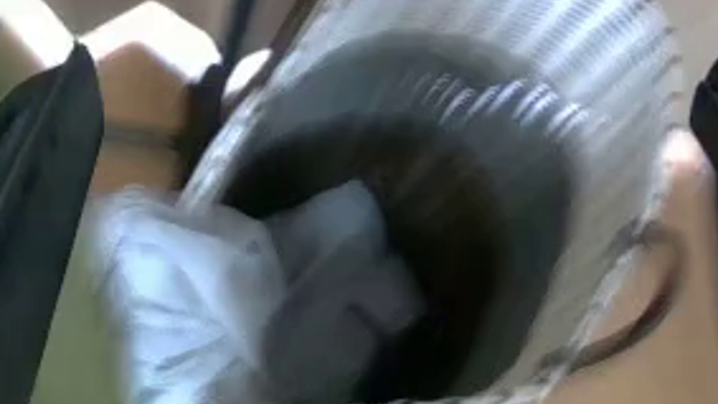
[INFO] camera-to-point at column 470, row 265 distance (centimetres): 96.1
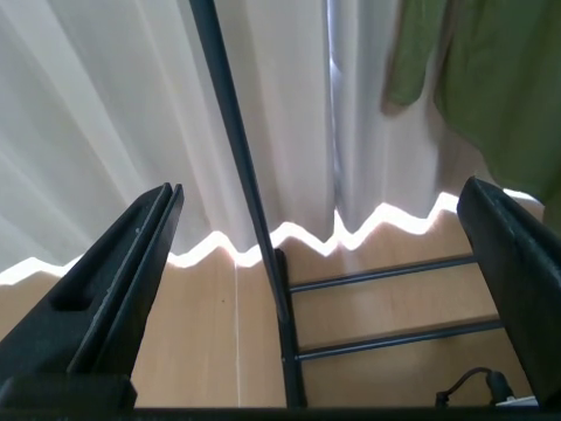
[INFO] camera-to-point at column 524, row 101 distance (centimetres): 47.5
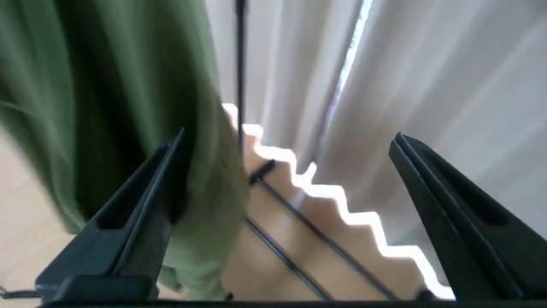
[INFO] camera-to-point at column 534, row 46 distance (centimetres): 43.5
